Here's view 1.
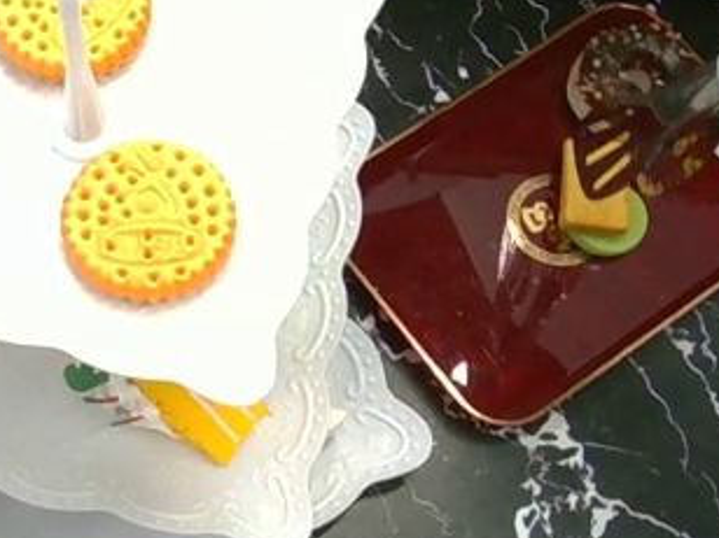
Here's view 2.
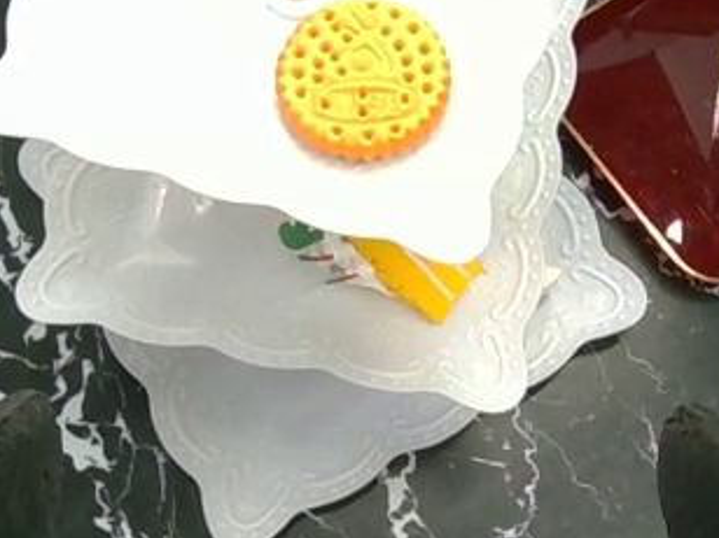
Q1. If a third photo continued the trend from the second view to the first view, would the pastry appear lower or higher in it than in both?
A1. lower

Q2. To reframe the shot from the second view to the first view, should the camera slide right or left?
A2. right

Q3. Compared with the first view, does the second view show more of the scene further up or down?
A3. down

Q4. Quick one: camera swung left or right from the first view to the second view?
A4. left

